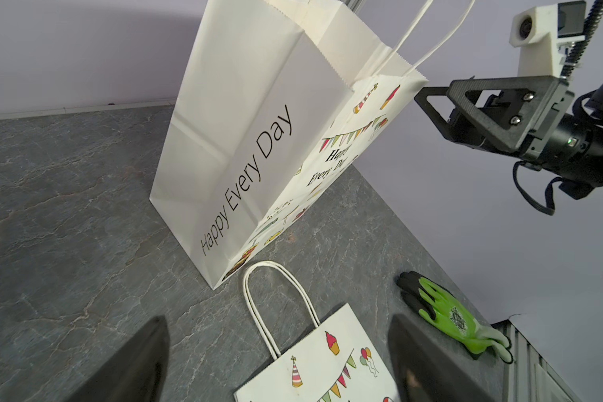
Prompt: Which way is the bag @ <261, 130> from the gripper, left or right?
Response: left

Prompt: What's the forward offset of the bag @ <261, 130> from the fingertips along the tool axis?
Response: 14.7 cm

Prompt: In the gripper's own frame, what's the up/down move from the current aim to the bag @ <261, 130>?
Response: 2.3 cm up

